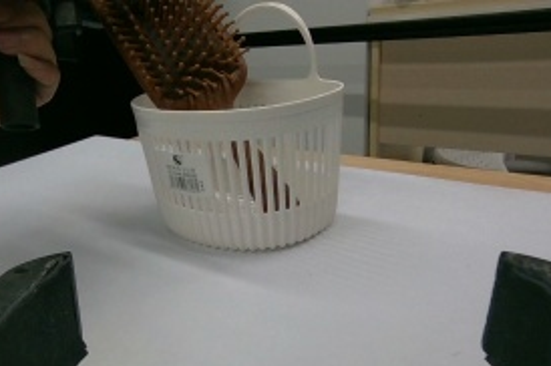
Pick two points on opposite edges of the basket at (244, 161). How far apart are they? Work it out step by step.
Real size ≈ 14.3 cm
Opposite edges: (145, 158), (341, 106)
Size in pixels = √((341 - 145)² + (158 - 106)²) = 203 px
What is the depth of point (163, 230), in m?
0.359
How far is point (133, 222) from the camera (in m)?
0.382
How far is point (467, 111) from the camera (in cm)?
129.7
